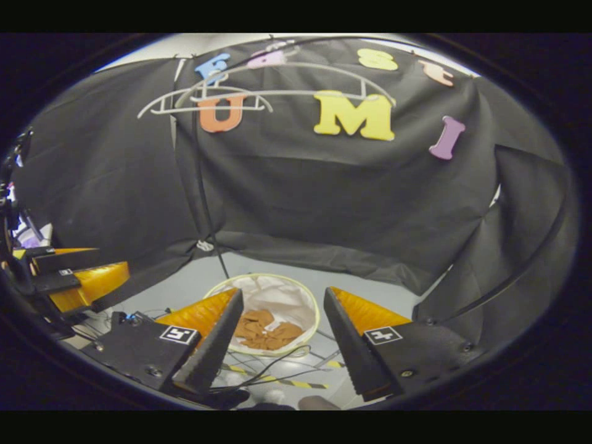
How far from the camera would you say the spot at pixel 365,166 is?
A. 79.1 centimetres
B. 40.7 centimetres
A
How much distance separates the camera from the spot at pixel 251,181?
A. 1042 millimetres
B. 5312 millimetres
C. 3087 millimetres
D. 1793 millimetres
A
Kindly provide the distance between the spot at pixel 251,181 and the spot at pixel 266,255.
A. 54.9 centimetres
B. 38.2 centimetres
A
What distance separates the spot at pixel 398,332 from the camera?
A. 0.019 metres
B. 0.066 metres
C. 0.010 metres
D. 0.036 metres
B
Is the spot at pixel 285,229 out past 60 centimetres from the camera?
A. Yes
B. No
A
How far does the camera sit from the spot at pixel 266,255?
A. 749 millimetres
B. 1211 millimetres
B
